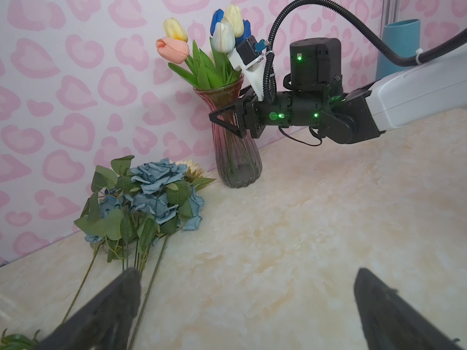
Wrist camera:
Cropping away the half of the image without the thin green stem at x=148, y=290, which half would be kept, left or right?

Left.

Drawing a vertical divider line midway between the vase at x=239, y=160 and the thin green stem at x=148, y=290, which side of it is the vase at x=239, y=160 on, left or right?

Right.

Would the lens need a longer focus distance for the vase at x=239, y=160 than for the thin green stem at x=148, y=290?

Yes.

